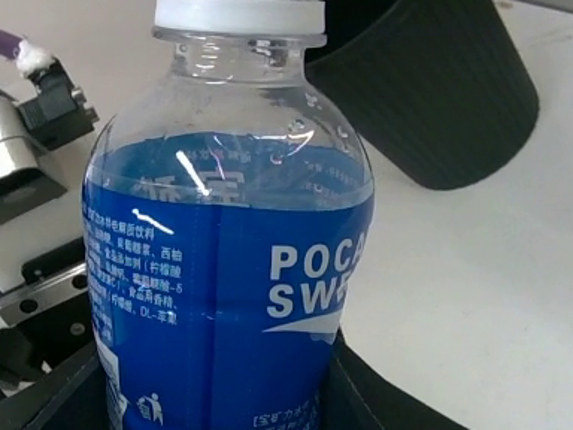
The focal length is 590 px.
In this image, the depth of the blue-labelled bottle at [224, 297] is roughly 0.097 m.
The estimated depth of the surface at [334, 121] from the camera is 0.108 m.
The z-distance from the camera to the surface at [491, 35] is 0.645 m.
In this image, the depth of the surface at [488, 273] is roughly 0.666 m.
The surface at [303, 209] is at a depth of 0.096 m.
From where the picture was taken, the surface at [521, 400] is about 0.564 m away.
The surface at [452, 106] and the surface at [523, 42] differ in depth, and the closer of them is the surface at [452, 106].
